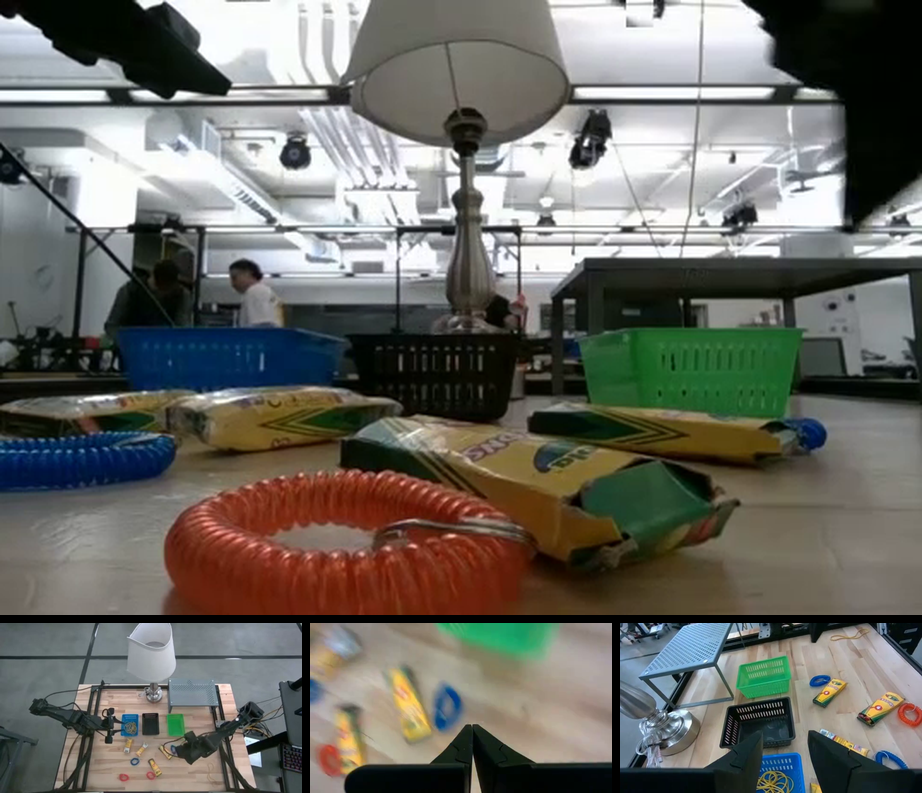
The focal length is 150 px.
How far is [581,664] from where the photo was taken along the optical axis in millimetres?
179

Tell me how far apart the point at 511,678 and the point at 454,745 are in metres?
0.151

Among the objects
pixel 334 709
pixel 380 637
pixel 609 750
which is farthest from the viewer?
pixel 334 709

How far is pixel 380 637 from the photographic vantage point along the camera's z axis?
239 millimetres

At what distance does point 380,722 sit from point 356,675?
87mm

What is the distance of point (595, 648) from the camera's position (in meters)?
0.176

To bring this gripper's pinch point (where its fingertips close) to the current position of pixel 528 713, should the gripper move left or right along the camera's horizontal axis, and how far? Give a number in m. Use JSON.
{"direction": "right", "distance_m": 0.075}

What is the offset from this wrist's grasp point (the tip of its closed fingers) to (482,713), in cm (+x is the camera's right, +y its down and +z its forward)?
(1.9, -1.0, 9.5)

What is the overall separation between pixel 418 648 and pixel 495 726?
15.7cm

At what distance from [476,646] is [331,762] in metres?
0.302

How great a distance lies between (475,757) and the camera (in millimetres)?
91

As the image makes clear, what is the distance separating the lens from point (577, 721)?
18.0 cm

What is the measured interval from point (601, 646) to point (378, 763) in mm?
338

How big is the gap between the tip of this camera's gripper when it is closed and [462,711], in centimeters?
10.2

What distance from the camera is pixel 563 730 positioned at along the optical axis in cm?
18.3

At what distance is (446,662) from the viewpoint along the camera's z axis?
0.215 m

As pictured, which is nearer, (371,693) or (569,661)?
(569,661)

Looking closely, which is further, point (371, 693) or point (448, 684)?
point (371, 693)

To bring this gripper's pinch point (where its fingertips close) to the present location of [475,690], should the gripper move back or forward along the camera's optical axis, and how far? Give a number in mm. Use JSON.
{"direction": "forward", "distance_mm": 97}

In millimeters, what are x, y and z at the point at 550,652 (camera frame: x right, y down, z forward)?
(111, -67, 186)

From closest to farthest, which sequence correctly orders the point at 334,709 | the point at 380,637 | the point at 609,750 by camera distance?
the point at 609,750
the point at 380,637
the point at 334,709

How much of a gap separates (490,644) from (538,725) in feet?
0.398

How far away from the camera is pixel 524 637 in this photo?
0.190 m

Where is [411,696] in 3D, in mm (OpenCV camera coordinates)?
(-67, -14, 209)

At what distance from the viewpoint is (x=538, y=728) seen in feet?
0.621

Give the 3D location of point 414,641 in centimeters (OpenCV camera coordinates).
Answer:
(-6.8, -9.7, 22.6)
